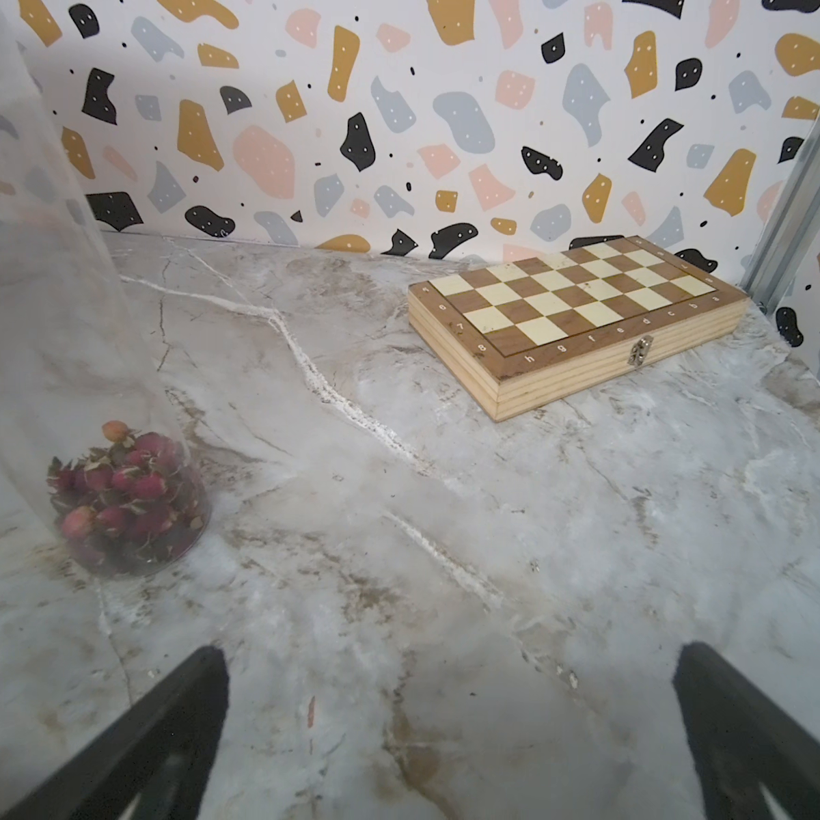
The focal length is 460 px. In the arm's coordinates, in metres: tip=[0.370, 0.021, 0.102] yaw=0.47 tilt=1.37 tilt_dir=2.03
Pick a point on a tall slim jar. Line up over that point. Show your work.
Tall slim jar: at (42, 341)
Going straight down, the gripper lands at: (439, 798)
Gap right in the picture ≈ -0.119 m
Gap up in the picture ≈ 0.067 m
Picture right, in the arm's axes = (cos(yaw), sin(yaw)) = (cos(0.47), sin(0.47)) = (0.892, 0.453)
Picture up, in the arm's axes = (-sin(yaw), cos(yaw)) = (-0.453, 0.892)
Move = gap right · picture right + gap up · picture up = -0.119 · (0.892, 0.453) + 0.067 · (-0.453, 0.892) = (-0.136, 0.006) m
Target = tip + move = (0.370, 0.021) + (-0.136, 0.006) = (0.234, 0.027) m
Length of the move = √((-0.136)² + 0.006²) = 0.136 m
Lined up before the move (within 0.02 m)? 0.136 ≥ 0.02, so no
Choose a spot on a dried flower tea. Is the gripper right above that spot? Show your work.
Dried flower tea: at (126, 497)
Going straight down, the gripper lands at: (439, 798)
Gap right in the picture ≈ -0.124 m
Gap up in the picture ≈ 0.073 m
Picture right, in the arm's axes = (cos(yaw), sin(yaw)) = (cos(0.47), sin(0.47)) = (0.892, 0.453)
Picture up, in the arm's axes = (-sin(yaw), cos(yaw)) = (-0.453, 0.892)
Move = gap right · picture right + gap up · picture up = -0.124 · (0.892, 0.453) + 0.073 · (-0.453, 0.892) = (-0.144, 0.009) m
Target = tip + move = (0.370, 0.021) + (-0.144, 0.009) = (0.226, 0.030) m
Length of the move = √((-0.144)² + 0.009²) = 0.144 m
Lined up (within 0.02 m)? 0.144 ≥ 0.02, so no
